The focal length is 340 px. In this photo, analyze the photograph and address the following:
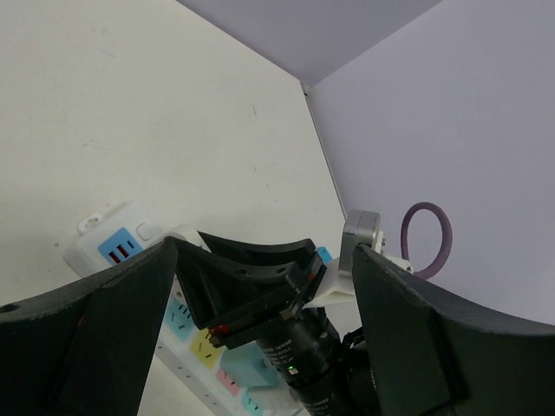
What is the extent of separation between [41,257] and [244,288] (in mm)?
174

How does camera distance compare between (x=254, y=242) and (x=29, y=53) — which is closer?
(x=29, y=53)

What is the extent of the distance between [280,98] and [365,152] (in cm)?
25.3

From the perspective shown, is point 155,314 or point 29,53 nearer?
point 155,314

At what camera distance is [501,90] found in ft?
2.176

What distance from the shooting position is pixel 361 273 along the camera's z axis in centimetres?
13.6

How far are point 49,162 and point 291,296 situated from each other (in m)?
0.254

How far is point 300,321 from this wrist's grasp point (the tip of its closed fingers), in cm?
12.8

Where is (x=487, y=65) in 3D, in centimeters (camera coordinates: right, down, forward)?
(42.8, -29.3, 67.8)

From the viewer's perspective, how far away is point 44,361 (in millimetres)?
67

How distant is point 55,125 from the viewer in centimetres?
32.5

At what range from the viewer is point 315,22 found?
2.273ft

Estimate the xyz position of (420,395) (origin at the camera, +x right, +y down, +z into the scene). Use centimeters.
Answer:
(3.4, 4.4, 8.0)

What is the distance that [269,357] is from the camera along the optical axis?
268 mm

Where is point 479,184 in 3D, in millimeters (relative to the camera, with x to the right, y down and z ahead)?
(412, -53, 684)

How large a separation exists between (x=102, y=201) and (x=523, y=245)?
714 millimetres

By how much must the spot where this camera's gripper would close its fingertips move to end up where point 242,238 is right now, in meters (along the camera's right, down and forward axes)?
(-0.042, 0.023, 0.331)

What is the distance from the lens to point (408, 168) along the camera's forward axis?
30.34 inches

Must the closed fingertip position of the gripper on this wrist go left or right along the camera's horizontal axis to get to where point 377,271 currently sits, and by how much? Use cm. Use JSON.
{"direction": "right", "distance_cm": 4.0}

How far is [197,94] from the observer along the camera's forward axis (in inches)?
20.22

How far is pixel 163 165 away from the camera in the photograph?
16.29 inches

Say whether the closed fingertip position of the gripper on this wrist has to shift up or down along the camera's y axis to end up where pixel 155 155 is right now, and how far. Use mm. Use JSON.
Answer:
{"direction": "up", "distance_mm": 84}

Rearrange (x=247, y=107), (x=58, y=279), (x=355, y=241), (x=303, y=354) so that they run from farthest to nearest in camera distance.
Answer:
(x=247, y=107) > (x=58, y=279) > (x=303, y=354) > (x=355, y=241)

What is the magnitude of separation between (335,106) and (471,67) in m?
0.316

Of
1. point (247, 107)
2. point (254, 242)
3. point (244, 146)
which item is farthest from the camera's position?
point (247, 107)

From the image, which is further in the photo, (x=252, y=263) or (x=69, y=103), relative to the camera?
(x=69, y=103)

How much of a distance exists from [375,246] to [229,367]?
21.4cm
